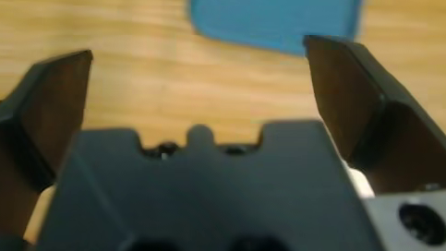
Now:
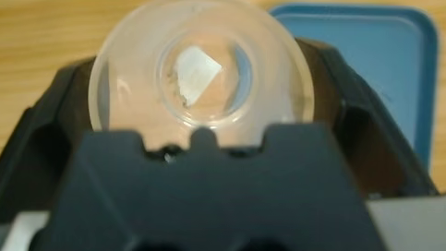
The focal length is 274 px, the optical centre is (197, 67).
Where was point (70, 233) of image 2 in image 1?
on the gripper
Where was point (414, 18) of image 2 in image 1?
out of view
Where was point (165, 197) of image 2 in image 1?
on the gripper
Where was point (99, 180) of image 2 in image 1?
on the gripper
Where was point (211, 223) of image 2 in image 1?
on the gripper
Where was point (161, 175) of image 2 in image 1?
on the gripper
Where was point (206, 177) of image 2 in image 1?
on the gripper
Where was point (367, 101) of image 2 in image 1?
on the gripper
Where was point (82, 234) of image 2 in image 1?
on the gripper
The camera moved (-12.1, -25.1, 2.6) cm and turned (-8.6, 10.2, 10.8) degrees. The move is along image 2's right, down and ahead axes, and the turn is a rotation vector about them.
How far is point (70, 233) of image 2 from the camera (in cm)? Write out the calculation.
Match in image 1: it moves with the camera, so can't triangulate
Depth by eye ≈ 4.2 cm
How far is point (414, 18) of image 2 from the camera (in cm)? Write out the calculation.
Match in image 1: out of view, so can't triangulate
Depth by eye ≈ 24.5 cm
